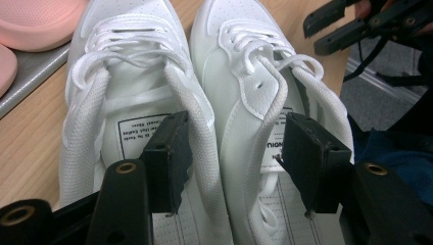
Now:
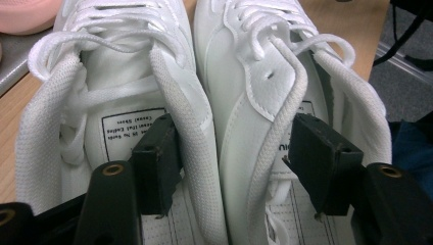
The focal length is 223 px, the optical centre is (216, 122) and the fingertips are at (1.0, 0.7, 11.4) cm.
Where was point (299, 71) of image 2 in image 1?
[281, 82]
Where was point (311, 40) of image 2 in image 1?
[290, 59]
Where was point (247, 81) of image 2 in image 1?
[241, 90]
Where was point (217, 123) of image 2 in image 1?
[217, 125]
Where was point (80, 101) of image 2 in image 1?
[103, 107]
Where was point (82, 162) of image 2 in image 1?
[98, 162]
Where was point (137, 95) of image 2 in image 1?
[150, 102]
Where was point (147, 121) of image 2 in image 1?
[157, 125]
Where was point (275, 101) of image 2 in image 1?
[264, 105]
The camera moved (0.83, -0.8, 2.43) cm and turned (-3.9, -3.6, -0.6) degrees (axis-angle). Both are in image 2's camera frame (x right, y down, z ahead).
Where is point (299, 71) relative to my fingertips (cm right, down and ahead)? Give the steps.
Match in image 1: (281, 82)
Lens distortion: small
With the camera's turn undone = (281, 82) rotated by (3.9, 3.6, 0.6) degrees = (298, 66)
Parallax in y = 66 - 71 = -5 px, too small to triangulate
Depth by eye ≈ 9.4 cm
Right of the camera = (x - centre x) × depth / focal length = (299 - 216) × 9.4 / 223 = 3.5 cm
Down from the camera = (y - centre y) × depth / focal length = (71 - 122) × 9.4 / 223 = -2.1 cm
From the fingertips = (right, down, depth) - fingertips = (3.5, -2.1, 9.4) - (1.0, 0.7, 11.4) = (2.5, -2.8, -2.0) cm
Between the fingers? no
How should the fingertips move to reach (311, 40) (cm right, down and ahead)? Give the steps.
Match in image 1: (290, 59)
Lens distortion: small
With the camera's turn undone = (290, 59) rotated by (3.9, 3.6, 0.6) degrees = (309, 41)
Parallax in x = 309 - 311 = -2 px, too small to triangulate
Depth by eye ≈ 11.5 cm
Right of the camera = (x - centre x) × depth / focal length = (311 - 216) × 11.5 / 223 = 4.9 cm
Down from the camera = (y - centre y) × depth / focal length = (40 - 122) × 11.5 / 223 = -4.2 cm
From the fingertips = (right, down, depth) - fingertips = (4.9, -4.2, 11.5) - (1.0, 0.7, 11.4) = (3.9, -4.9, 0.1) cm
Between the fingers? no
